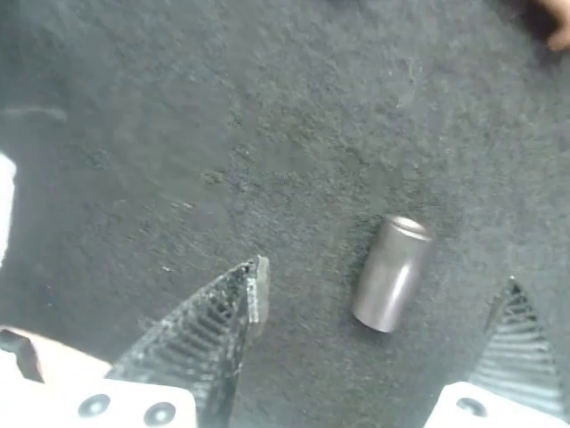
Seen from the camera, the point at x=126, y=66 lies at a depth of 5.2 inches.
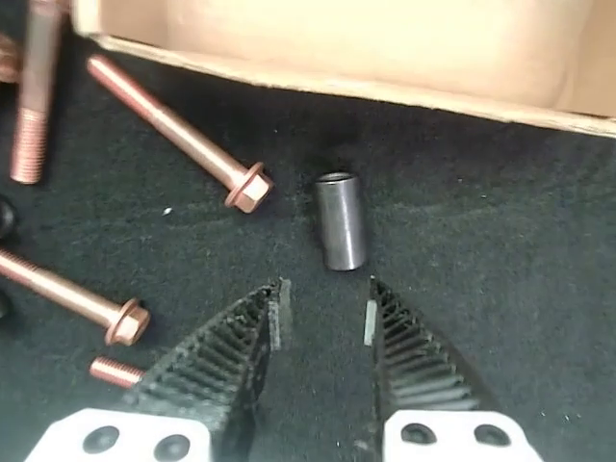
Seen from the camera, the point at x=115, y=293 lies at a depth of 7.1 inches.
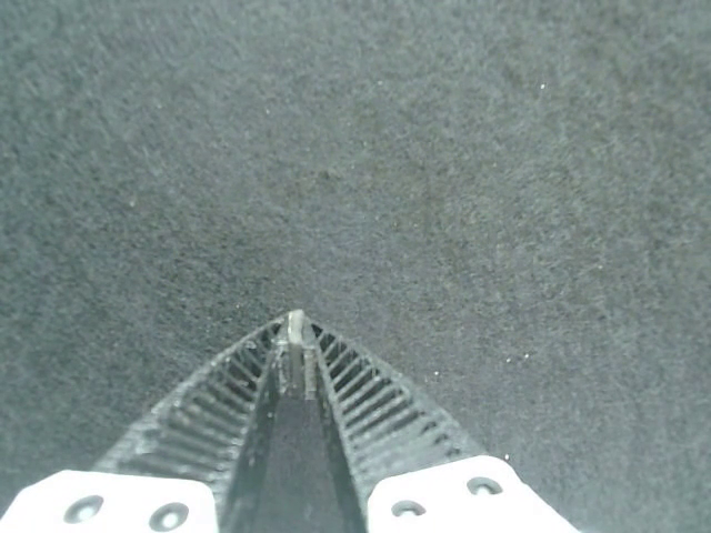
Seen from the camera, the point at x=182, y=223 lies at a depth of 6.2 inches.
